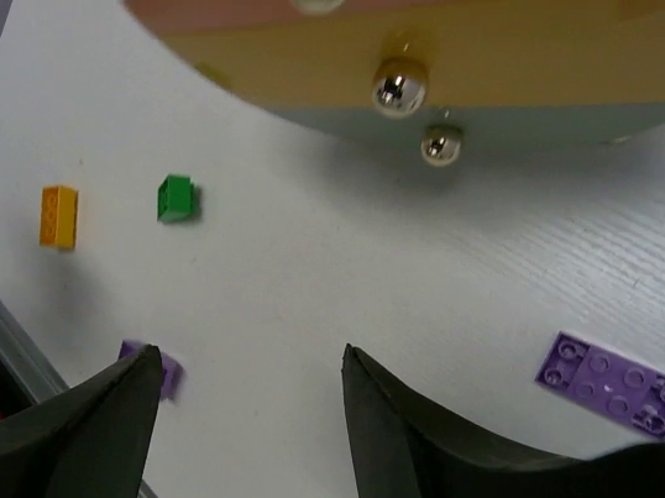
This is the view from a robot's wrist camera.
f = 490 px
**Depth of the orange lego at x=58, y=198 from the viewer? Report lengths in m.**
About 0.506 m.

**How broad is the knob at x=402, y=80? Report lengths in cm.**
About 2.1 cm, judging by the image.

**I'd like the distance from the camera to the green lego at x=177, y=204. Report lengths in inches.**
It's roughly 16.1 in from the lens.

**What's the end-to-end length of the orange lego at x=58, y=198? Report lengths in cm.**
About 6.3 cm, I think.

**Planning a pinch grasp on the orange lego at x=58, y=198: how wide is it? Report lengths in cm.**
Roughly 3.7 cm.

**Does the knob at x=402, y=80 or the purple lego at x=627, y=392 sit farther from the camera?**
The purple lego lies farther out.

